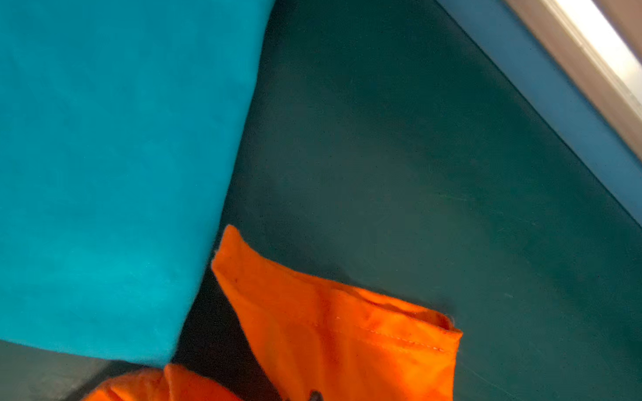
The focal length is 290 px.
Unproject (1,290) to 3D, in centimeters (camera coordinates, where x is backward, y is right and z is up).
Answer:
(-10.0, -11.8, -3.1)

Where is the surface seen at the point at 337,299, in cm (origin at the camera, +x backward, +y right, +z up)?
(-15.8, 0.9, -5.0)

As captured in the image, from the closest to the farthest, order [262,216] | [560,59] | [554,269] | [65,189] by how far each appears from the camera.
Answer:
1. [65,189]
2. [262,216]
3. [560,59]
4. [554,269]

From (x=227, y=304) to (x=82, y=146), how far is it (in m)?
0.090

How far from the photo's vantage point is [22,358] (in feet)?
0.400

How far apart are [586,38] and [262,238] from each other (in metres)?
0.198

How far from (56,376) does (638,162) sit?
0.345 m

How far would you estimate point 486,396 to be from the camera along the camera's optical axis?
189 mm

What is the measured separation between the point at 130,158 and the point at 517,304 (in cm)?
23.1

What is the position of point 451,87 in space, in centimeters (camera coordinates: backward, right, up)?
(-17.8, 7.5, 6.0)

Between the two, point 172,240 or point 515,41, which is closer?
point 172,240

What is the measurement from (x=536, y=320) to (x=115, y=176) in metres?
0.252

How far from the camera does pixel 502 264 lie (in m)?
0.190

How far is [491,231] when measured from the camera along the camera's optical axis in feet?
0.615

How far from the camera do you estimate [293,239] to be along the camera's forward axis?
0.155 m

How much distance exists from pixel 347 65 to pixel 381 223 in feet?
0.269

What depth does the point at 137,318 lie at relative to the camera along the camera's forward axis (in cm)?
11.5

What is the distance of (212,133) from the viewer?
12.2cm

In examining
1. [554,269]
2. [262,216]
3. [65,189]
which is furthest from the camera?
[554,269]

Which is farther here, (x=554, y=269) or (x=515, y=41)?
(x=554, y=269)

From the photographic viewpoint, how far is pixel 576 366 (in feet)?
0.681

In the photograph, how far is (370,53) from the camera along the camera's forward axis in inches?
6.48

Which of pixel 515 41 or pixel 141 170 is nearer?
pixel 141 170
